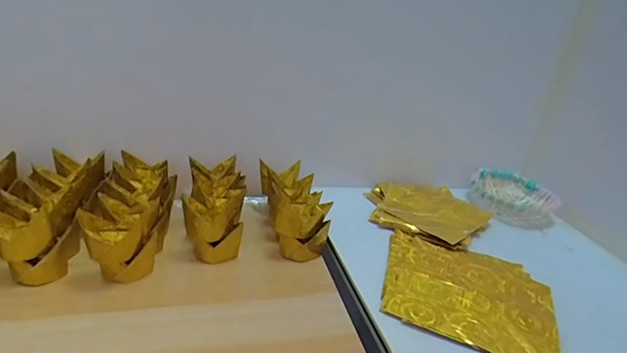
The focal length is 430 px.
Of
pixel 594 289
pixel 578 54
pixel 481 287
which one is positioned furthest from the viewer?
pixel 594 289

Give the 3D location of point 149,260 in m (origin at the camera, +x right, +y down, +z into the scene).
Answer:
(-0.159, 0.081, 0.412)

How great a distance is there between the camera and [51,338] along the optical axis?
0.333 m

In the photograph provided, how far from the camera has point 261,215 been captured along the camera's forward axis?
54.7 cm

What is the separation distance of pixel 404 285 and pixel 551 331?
13.9 cm

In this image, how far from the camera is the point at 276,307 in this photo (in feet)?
1.298

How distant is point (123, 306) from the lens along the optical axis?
0.408 m

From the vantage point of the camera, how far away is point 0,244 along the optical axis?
1.198 feet

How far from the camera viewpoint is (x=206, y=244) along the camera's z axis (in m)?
0.434

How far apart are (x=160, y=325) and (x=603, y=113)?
498mm

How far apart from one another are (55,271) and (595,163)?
2.276 feet

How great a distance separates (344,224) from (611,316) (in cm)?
30.8

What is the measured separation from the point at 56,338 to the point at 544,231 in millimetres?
578

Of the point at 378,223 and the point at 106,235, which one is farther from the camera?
the point at 378,223

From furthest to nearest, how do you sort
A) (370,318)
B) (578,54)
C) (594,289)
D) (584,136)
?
1. (584,136)
2. (594,289)
3. (370,318)
4. (578,54)

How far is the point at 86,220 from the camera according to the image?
385 millimetres

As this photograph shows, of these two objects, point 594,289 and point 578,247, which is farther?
point 578,247

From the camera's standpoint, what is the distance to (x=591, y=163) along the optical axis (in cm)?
61.9

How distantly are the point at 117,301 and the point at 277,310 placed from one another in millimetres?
155

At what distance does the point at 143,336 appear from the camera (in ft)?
1.116

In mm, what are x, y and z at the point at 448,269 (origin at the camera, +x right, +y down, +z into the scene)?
(144, 100, 456)

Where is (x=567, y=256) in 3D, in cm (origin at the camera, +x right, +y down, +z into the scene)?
(32.5, 10.2, 54.6)

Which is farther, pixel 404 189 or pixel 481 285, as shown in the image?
pixel 404 189
